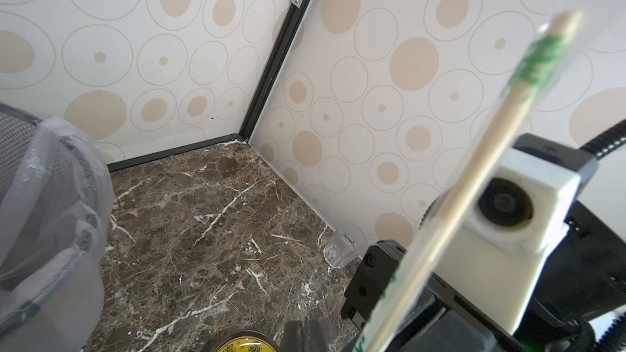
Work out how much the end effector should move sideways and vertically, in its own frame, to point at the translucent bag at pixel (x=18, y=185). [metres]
0.260 m left; 0.024 m down
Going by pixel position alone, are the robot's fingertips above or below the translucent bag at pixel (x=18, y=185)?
below
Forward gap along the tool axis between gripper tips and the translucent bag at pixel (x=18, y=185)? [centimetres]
15.4 cm
